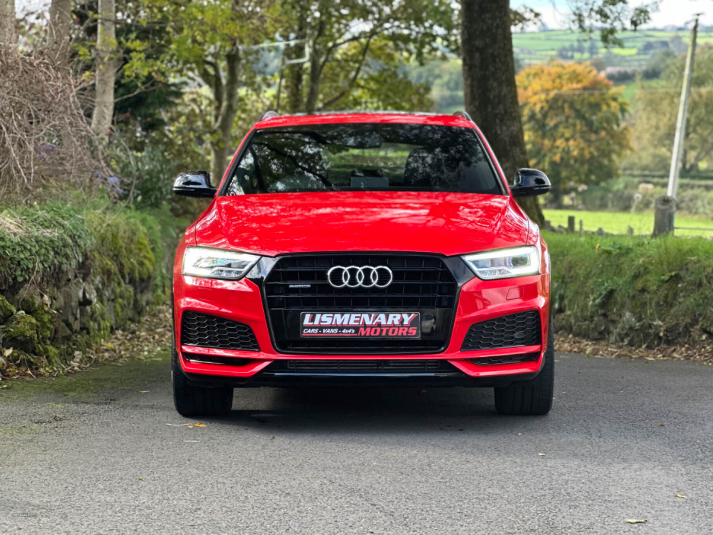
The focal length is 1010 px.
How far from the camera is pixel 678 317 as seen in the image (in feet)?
29.3

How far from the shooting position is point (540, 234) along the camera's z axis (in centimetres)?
598

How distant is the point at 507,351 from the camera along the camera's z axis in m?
5.51

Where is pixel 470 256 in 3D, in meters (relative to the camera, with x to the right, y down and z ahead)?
(0.61, -0.06, 5.42)

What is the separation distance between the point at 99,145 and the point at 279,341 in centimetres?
508

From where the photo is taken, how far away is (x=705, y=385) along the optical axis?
24.0ft

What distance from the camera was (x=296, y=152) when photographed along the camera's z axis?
7.00 meters

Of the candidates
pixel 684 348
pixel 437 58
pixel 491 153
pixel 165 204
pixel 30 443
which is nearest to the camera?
pixel 30 443

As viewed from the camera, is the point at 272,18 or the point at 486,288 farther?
the point at 272,18

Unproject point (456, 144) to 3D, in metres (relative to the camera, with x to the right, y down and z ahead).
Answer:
(0.71, -0.87, 7.10)

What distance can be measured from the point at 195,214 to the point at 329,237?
61.6ft

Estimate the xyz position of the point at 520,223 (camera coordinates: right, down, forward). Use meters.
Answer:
(0.97, -0.26, 5.93)

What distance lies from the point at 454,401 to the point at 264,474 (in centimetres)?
225

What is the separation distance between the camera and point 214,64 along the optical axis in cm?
2585

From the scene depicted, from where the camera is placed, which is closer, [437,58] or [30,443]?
[30,443]

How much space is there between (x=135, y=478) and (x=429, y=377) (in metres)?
1.66

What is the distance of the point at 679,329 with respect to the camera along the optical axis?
8.91m

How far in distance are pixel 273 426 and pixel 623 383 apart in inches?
117

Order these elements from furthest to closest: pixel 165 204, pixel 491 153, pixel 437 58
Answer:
pixel 437 58 > pixel 165 204 > pixel 491 153

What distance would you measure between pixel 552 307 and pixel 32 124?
17.4ft

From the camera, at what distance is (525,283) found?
218 inches

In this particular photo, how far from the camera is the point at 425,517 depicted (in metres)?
4.07

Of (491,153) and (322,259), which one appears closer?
(322,259)
